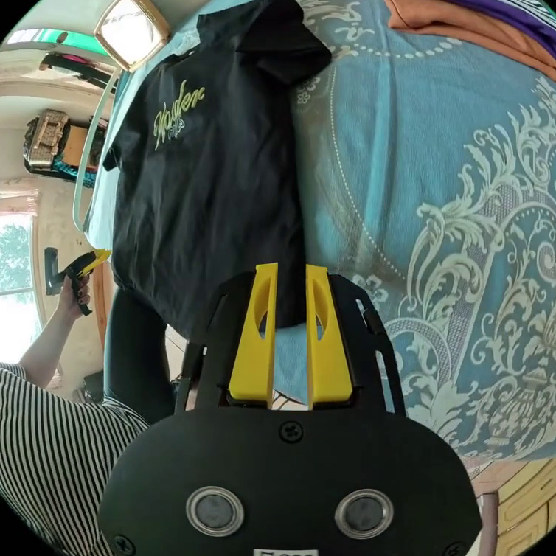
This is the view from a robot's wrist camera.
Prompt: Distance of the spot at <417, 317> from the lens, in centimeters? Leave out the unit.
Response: 17.7

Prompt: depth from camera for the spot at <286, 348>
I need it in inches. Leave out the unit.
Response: 10.5

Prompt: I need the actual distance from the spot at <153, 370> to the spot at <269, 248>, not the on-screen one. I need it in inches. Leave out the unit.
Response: 19.1

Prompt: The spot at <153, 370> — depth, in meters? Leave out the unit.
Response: 0.468

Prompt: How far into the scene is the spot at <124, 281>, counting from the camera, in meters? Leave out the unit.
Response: 0.464

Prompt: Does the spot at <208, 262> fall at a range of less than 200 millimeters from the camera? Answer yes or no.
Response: no

